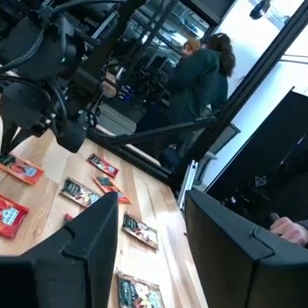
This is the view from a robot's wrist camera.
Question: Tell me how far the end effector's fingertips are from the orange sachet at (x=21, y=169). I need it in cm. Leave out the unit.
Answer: 37.6

